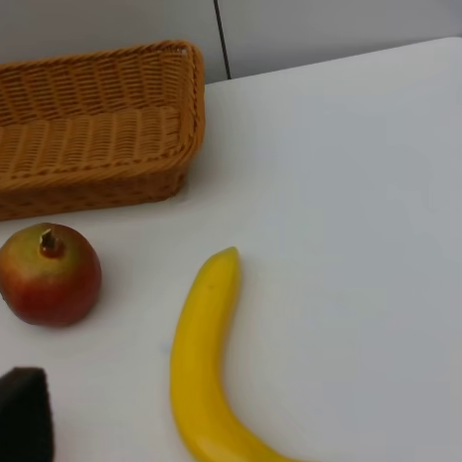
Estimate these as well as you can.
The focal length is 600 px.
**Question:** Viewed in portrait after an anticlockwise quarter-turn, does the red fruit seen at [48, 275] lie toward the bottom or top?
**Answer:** bottom

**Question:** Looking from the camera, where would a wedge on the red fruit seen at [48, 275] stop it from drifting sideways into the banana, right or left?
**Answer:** right

